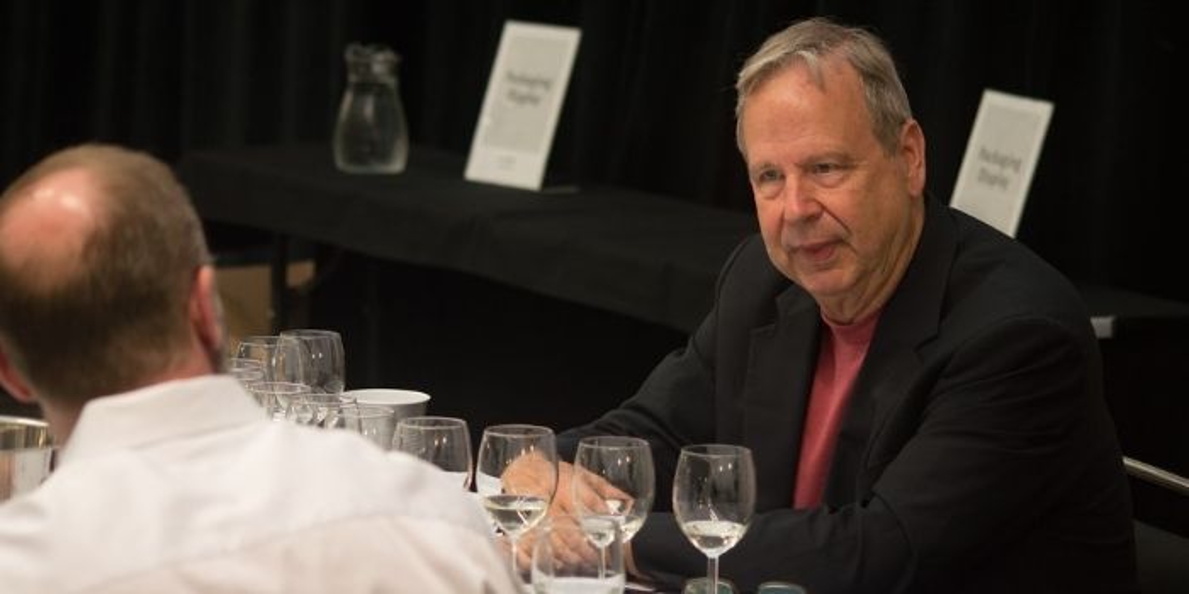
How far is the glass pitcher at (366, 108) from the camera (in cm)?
945.1
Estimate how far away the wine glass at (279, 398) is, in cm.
476.4
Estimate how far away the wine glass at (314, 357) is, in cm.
506.9
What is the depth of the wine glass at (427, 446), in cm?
427.0
